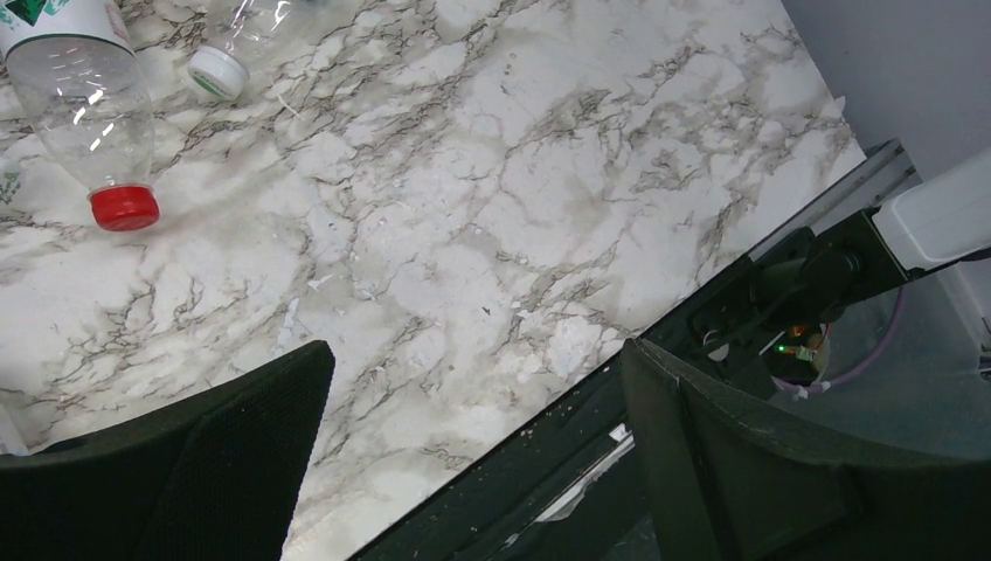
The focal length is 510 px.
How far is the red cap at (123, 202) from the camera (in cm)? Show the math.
True span ≈ 2.6 cm
Edge pixels: (120, 186), (129, 230)
Span in pixels = √((129 - 120)² + (230 - 186)²) = 45 px
Depth = focal length × true span / span in pixels = 510 × 2.6 / 45 = 29.5 cm
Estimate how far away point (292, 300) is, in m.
0.36
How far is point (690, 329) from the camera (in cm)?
47.5
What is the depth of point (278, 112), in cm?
37.4
